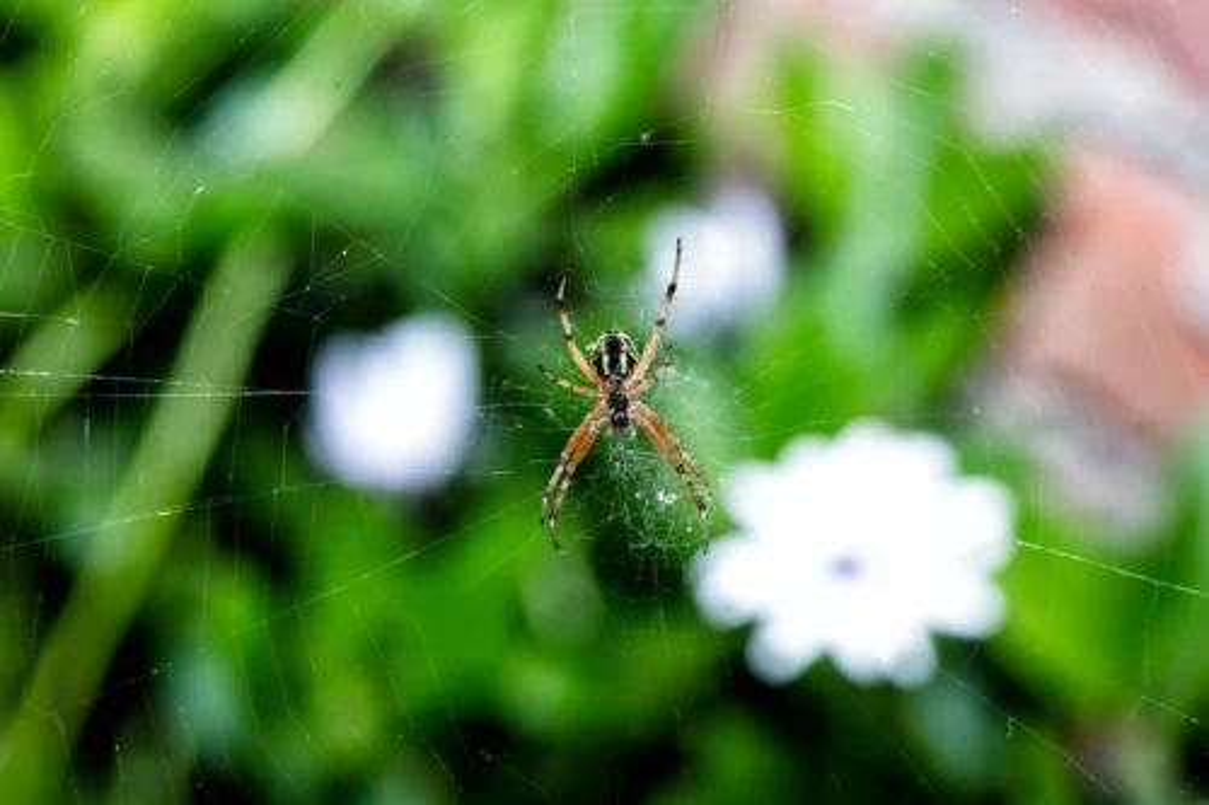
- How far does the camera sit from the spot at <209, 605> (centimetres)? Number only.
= 29.8
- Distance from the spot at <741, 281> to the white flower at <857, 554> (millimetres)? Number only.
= 46
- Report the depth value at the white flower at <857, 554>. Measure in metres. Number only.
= 0.313
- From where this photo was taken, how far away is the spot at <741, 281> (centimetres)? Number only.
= 31.0
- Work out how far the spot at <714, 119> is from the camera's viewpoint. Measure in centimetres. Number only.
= 32.5
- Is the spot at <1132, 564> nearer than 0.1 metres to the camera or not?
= no
